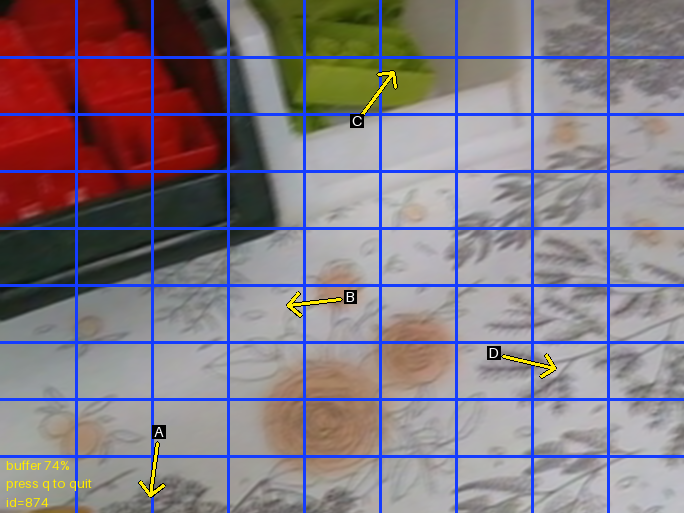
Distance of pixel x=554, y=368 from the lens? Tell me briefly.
Looks like 11.7 inches.
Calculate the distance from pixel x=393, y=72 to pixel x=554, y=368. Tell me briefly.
About 5.5 inches, straight-line.
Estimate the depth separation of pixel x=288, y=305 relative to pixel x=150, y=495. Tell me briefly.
Just about 1.8 inches.
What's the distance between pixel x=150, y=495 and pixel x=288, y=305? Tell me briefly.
~3.2 inches
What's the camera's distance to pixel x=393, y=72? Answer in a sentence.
It's about 13.6 inches away.
